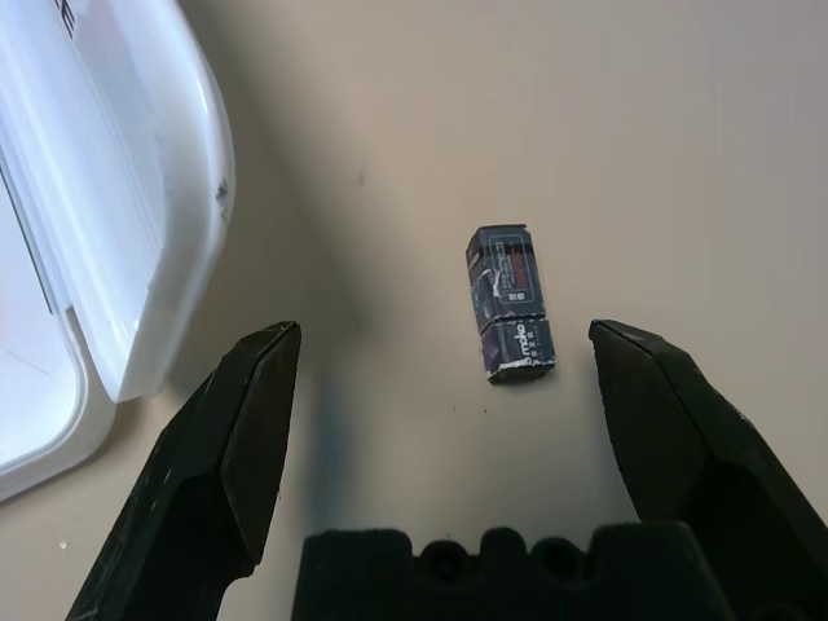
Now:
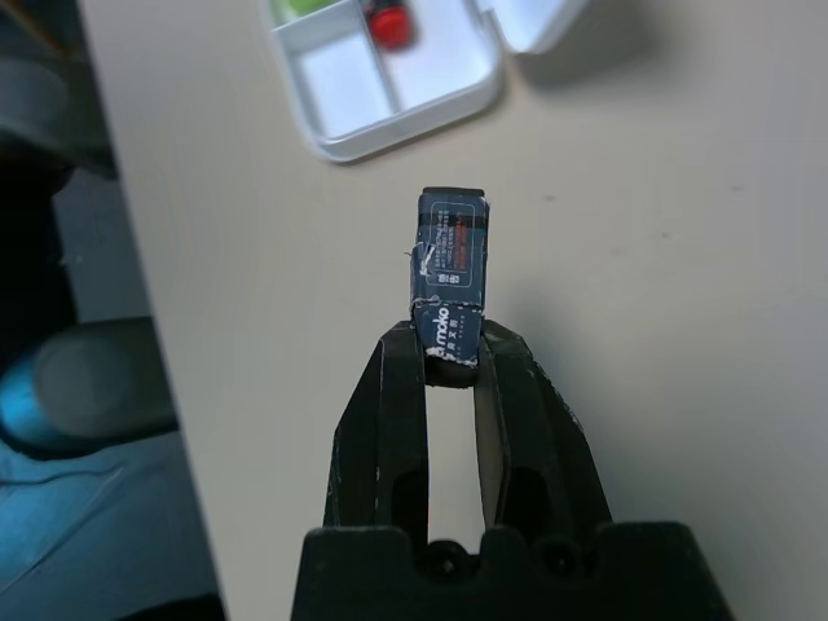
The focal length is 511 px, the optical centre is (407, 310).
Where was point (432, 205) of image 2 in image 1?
moved
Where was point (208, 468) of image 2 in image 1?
out of view
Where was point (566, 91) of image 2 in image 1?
hidden
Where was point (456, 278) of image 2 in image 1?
moved
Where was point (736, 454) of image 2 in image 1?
out of view
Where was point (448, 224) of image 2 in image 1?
moved
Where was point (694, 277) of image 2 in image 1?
out of view
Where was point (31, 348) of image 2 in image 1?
out of view
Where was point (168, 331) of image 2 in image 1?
out of view
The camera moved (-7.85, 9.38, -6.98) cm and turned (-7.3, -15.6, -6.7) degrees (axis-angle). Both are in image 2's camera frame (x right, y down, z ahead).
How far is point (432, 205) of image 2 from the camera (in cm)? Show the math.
Match in image 1: it moved, so can't triangulate
Depth by eye: about 11.3 cm
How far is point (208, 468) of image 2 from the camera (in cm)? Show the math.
Match in image 1: out of view, so can't triangulate
Depth by eye: about 20.3 cm
